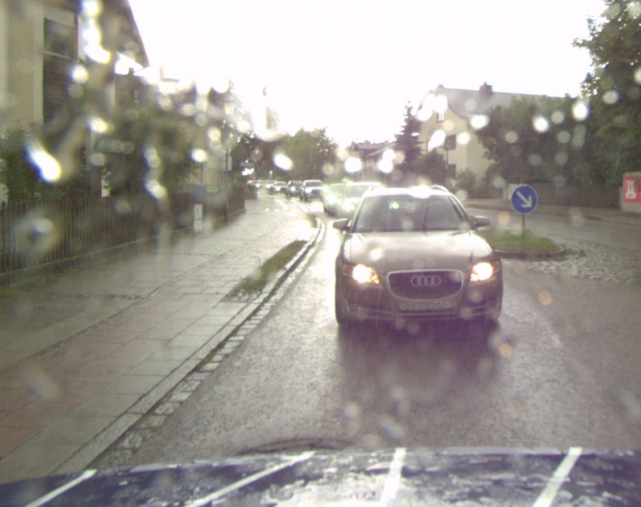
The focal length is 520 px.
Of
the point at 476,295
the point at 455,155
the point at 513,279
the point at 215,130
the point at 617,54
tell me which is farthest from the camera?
the point at 455,155

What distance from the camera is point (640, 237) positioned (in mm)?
12414

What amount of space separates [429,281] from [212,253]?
297 inches

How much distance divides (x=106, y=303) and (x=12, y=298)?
1.16 m

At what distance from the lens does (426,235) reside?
656 cm

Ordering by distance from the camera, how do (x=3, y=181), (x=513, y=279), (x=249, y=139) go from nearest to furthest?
(x=513, y=279) → (x=3, y=181) → (x=249, y=139)

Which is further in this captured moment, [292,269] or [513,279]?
[292,269]

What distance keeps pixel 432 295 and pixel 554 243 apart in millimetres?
8950

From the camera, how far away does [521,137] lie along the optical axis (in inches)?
998

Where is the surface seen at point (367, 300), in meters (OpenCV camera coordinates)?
(0.51, 0.43, 5.01)

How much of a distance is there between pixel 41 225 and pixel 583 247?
10.4m

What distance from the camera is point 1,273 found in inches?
290

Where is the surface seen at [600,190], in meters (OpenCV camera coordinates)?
(12.21, -2.66, 20.52)

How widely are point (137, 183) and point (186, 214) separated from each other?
2.42m

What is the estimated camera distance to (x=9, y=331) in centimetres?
633

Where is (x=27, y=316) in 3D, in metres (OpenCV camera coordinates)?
(-3.35, 0.68, 6.92)

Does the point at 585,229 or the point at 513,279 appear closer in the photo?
the point at 513,279

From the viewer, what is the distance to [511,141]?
26.0 meters

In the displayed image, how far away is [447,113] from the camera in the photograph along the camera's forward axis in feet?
151

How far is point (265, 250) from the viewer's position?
486 inches

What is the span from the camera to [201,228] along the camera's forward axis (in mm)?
15162

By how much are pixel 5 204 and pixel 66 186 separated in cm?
122

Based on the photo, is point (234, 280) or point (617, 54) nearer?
point (234, 280)
